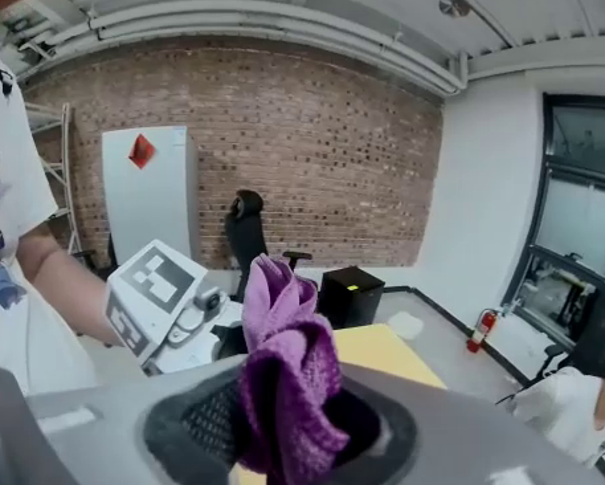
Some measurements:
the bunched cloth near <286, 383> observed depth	60 millimetres
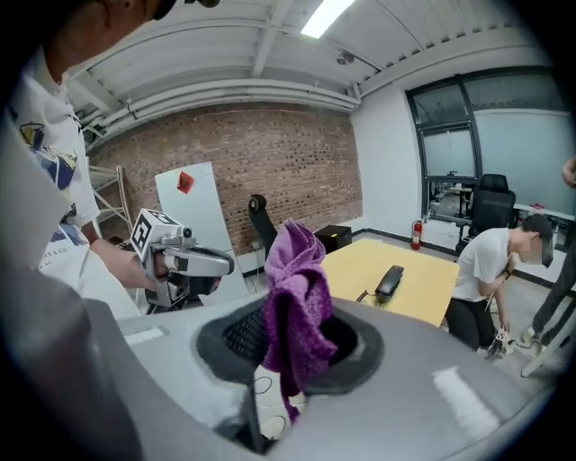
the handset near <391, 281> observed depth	375 millimetres
